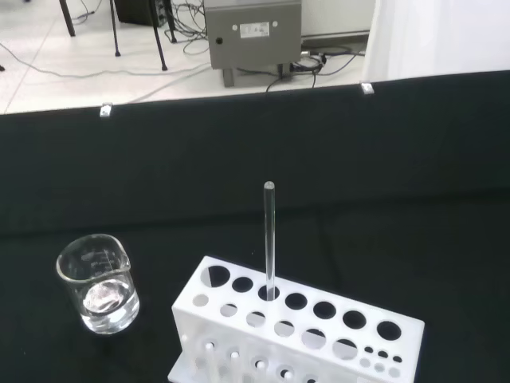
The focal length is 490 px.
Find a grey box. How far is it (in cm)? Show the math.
Pixel: (252, 33)
Endpoints: (208, 34), (300, 34)
Size in pixels = 300 − 208 = 92 px
Physical size ≈ 43.7 cm
Depth = focal length × physical size ÷ size in pixels = 490 × 43.7 ÷ 92 = 232.8 cm
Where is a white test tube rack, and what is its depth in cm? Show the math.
Pixel: (312, 335)
Endpoints: (174, 319), (416, 319)
Size in pixels = 416 − 174 = 242 px
Physical size ≈ 23.0 cm
Depth = focal length × physical size ÷ size in pixels = 490 × 23.0 ÷ 242 = 46.6 cm
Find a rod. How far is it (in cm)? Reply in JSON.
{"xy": [269, 211], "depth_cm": 37.5}
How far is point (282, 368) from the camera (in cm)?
49.6
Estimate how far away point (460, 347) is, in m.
0.53
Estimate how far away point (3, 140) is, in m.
0.86
